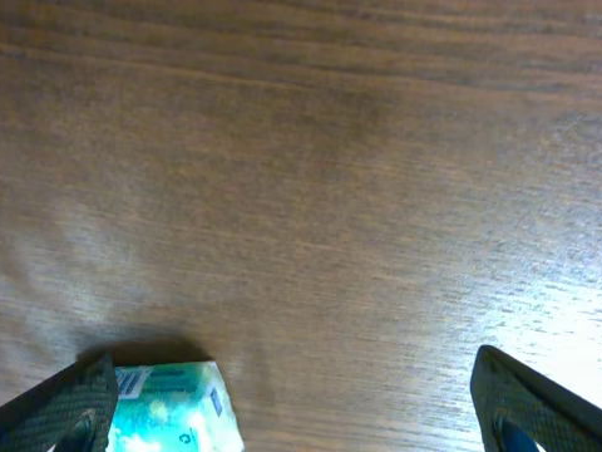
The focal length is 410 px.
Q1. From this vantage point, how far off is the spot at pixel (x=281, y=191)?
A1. I'd say 13.9 cm.

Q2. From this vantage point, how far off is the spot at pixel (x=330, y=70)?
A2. I'd say 12.1 cm.

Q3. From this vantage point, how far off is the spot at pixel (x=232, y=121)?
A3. I'd say 13.2 cm.

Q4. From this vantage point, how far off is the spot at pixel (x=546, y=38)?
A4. I'd say 11.0 cm.

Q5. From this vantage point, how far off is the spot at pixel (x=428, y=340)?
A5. I'd say 15.3 cm.

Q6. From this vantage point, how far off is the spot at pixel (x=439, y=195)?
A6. I'd say 13.1 cm.

